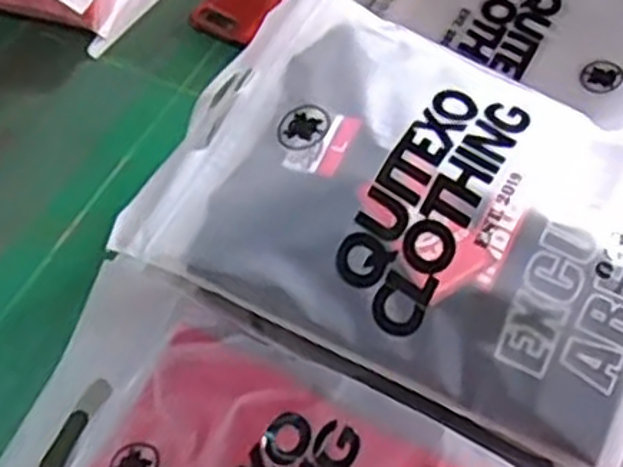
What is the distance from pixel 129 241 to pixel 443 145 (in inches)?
8.37

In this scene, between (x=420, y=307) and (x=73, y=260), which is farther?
(x=73, y=260)

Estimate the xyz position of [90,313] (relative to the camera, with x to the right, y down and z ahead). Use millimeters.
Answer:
(-154, 56, 638)

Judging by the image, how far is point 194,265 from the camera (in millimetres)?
570

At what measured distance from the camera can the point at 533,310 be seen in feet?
1.734

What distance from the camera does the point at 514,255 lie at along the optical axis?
539 mm

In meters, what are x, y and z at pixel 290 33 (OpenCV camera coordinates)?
(-0.015, -0.146, 0.657)

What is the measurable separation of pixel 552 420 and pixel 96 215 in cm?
39.5

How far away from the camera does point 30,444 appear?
24.97 inches

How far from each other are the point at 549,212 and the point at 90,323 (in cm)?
32.4

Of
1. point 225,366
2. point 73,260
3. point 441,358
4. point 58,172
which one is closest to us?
point 441,358

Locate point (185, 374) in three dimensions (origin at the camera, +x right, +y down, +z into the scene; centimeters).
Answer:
(-8.4, 9.5, 60.7)

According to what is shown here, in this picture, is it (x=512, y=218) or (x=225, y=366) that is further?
(x=225, y=366)

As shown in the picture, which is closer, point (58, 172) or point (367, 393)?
point (367, 393)

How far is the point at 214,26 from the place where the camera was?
84.7 cm

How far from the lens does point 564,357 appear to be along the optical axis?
1.695 ft

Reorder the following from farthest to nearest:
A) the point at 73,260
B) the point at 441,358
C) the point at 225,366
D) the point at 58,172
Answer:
1. the point at 58,172
2. the point at 73,260
3. the point at 225,366
4. the point at 441,358

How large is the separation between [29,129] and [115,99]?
0.079 m

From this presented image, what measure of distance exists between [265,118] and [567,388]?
10.47 inches

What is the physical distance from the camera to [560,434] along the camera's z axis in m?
0.508

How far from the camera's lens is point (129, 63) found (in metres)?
0.850

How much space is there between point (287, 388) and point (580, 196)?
0.744 ft

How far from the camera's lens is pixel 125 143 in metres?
0.793
